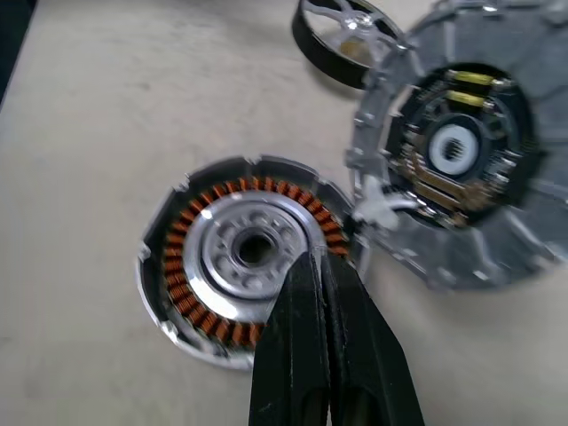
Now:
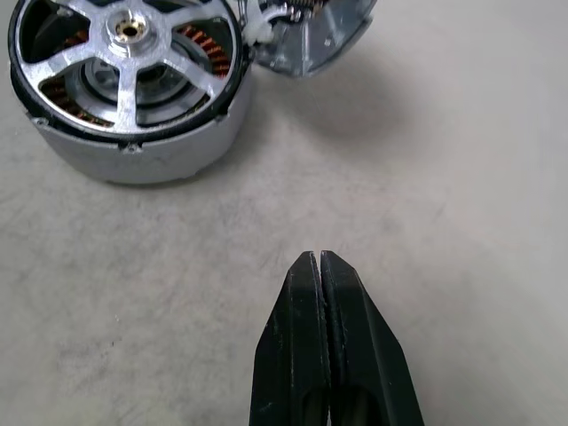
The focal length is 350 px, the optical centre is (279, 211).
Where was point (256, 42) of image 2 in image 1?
[374, 221]
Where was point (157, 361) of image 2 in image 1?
out of view
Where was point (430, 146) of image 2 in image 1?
[562, 316]
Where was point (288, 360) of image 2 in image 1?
on the gripper
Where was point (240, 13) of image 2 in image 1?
[356, 185]
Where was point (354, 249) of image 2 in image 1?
out of view
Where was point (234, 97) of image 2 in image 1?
hidden
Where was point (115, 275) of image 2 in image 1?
out of view
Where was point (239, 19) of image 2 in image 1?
[355, 191]
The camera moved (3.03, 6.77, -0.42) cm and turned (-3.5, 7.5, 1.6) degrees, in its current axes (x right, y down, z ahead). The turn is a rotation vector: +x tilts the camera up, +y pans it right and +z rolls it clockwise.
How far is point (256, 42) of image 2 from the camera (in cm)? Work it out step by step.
Match in image 1: (374, 221)
Lens distortion: small
Corrected for the turn = (374, 221) rotated by (3.5, -7.5, -1.6) degrees = (326, 198)
Shift in y = 198 − 42 = 156 px
Pixels from centre = 198 − 211 = -13 px
Depth = (focal length × move down − pixels from centre × move ahead) / shift = (350 × 6.77 − (-13) × (-0.42)) / 156 = (2369.5 − 5.46) / 156 = 2364.04 / 156 = 15.2 cm
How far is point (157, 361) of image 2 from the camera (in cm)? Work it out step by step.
Match in image 1: out of view, so can't triangulate
Estimated depth ≈ 11.7 cm
